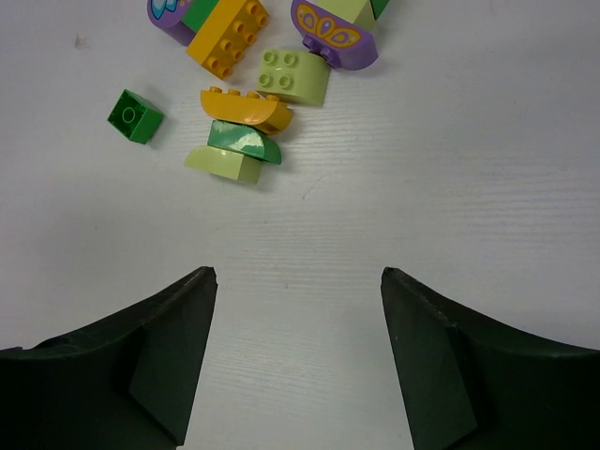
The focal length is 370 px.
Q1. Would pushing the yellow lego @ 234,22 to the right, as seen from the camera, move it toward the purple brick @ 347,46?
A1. Yes

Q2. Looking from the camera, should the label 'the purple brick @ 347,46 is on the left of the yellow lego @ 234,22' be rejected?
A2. Yes

